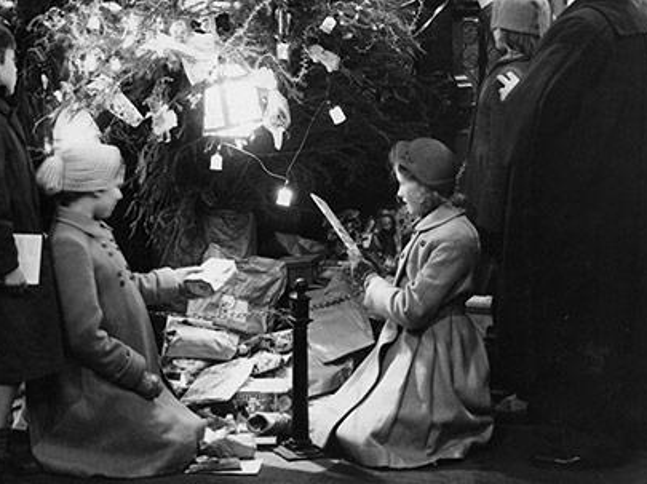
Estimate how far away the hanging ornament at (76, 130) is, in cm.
546.9
